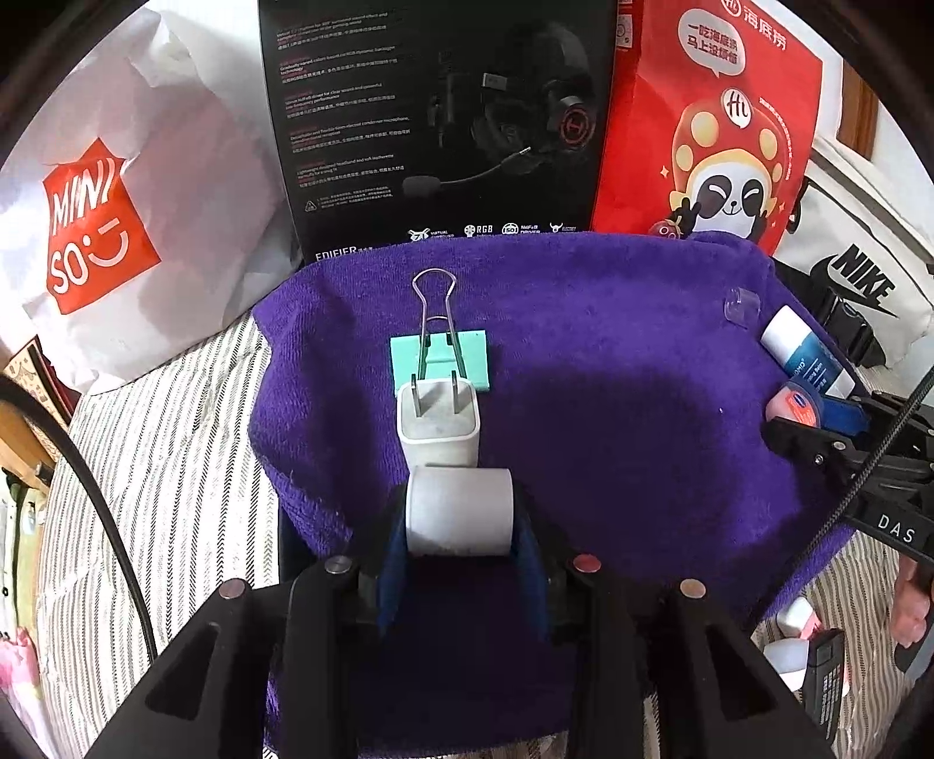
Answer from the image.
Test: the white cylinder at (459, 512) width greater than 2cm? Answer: Yes.
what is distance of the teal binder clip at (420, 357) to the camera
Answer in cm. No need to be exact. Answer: 15
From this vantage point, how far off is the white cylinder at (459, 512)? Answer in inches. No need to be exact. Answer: 4
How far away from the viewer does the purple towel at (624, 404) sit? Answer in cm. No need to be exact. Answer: 15
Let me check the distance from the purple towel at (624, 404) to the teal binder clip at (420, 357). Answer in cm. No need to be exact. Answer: 9
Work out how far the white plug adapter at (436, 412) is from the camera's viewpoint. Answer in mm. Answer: 117
